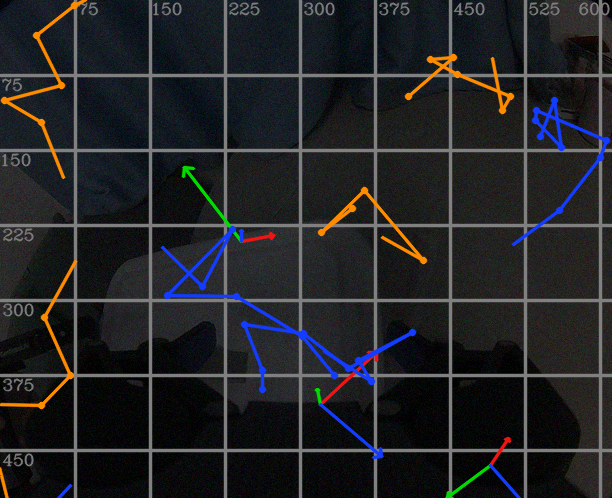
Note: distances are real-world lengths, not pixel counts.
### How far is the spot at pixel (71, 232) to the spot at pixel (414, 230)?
Best guess: 1.524 meters.

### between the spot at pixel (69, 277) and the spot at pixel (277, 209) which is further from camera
The spot at pixel (69, 277), it's more distant.

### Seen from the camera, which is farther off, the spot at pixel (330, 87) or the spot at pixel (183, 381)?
The spot at pixel (330, 87) is further away.

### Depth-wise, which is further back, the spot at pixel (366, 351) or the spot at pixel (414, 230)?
The farther one is the spot at pixel (414, 230).

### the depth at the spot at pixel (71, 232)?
It's about 1.094 meters away.

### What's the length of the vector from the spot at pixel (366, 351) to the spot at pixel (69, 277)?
About 1.451 meters, straight-line.

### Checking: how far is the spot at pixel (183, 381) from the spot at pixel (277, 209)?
Close to 0.461 meters.

